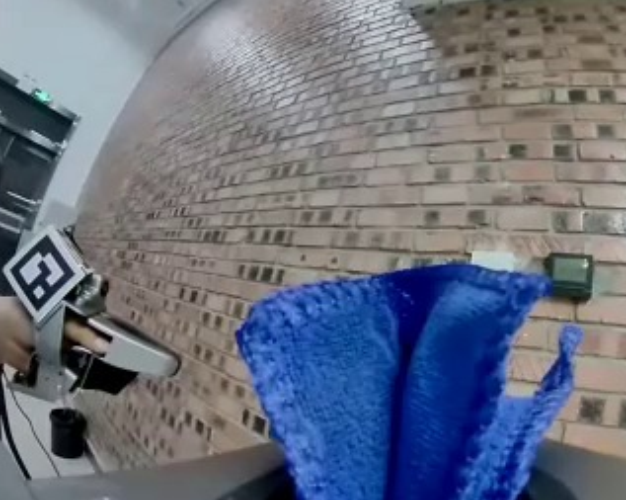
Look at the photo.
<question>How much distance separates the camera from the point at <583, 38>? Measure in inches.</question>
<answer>Roughly 20.3 in</answer>
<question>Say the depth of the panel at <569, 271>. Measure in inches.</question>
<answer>Roughly 16.4 in</answer>
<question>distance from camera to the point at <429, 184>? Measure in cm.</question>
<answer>Roughly 68.5 cm</answer>
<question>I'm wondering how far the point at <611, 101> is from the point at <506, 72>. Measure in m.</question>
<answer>Roughly 0.293 m</answer>
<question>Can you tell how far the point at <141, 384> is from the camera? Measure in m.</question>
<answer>Roughly 1.287 m</answer>
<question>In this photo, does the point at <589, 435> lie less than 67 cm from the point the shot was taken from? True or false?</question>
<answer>True</answer>
